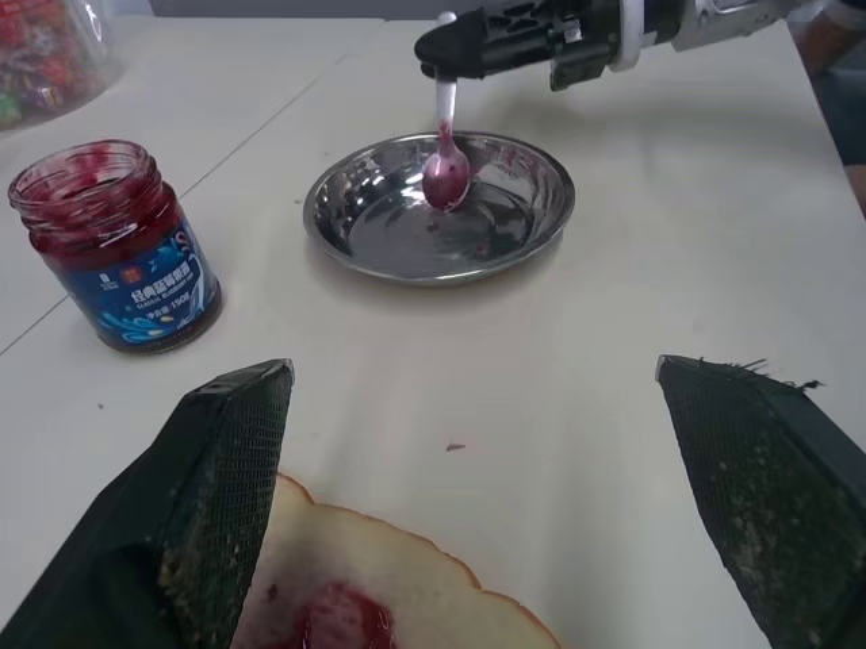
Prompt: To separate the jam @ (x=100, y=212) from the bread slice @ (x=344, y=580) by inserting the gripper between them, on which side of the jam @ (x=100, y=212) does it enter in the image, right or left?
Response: right

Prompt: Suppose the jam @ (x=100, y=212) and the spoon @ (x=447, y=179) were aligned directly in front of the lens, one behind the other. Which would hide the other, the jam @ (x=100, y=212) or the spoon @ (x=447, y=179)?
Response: the jam

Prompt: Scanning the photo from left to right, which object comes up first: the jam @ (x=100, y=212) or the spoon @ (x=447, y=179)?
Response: the jam

